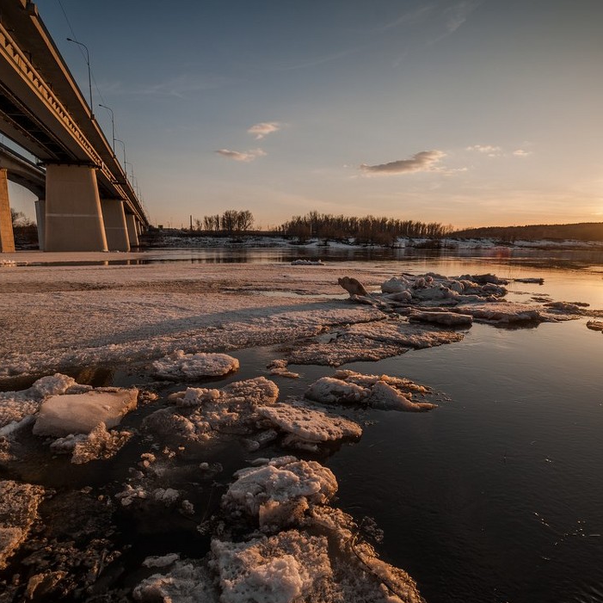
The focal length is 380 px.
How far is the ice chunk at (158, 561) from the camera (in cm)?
192.1
